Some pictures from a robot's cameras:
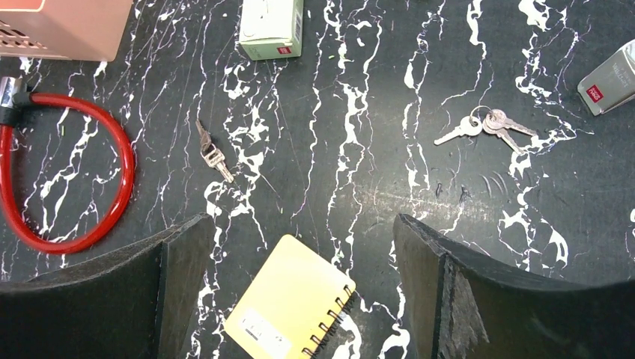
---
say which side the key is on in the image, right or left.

Left.

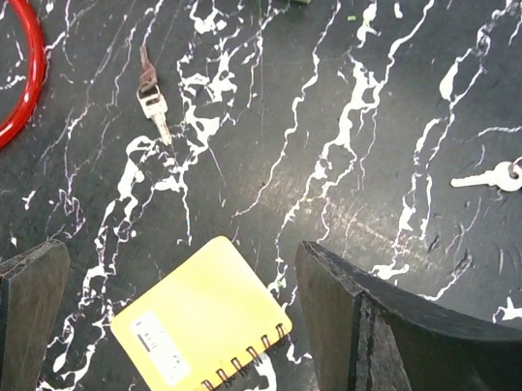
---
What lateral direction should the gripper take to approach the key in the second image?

Right.

